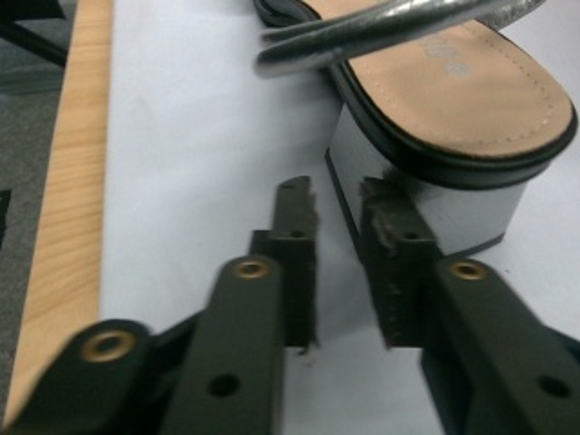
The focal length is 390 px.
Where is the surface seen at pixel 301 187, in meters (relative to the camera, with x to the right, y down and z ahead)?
(0.003, -0.008, 0.101)

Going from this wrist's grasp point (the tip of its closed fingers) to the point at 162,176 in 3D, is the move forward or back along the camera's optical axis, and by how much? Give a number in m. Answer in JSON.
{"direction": "forward", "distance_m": 0.035}

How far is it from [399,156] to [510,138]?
24 mm

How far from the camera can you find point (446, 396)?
6.7 centimetres

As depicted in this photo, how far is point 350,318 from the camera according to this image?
4.57 inches

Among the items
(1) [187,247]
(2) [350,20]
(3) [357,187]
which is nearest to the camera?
(2) [350,20]

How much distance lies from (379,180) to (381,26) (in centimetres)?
4.0

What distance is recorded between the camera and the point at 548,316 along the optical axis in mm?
114

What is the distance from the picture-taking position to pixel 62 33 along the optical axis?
1.26m

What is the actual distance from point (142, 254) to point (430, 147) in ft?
0.31

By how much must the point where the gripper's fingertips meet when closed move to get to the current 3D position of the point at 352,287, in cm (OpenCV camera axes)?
(0.3, 2.0, 1.0)

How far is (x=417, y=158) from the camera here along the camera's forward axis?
0.08 m

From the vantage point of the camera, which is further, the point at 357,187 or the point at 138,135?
the point at 138,135

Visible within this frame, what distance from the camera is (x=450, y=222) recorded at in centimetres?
9.9

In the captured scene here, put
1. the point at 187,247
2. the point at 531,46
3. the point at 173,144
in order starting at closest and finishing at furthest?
the point at 187,247 < the point at 173,144 < the point at 531,46

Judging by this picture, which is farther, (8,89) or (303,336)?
(8,89)

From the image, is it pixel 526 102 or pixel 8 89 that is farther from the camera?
pixel 8 89

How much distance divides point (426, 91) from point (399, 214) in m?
0.03

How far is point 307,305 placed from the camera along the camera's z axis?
0.08 meters

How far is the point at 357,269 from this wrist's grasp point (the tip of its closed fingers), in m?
0.02

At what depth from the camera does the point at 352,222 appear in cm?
13.1

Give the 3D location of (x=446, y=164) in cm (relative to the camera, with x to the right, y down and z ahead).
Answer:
(3.3, -1.1, 8.2)

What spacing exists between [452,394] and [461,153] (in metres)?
0.05

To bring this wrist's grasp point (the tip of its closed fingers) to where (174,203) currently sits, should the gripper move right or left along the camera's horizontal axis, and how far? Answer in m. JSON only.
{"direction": "left", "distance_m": 0.056}

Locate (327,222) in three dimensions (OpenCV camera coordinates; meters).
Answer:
(0.013, 0.002, 0.134)

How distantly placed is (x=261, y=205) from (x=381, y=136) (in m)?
0.06

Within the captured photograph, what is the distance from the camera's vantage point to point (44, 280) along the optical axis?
0.14 meters
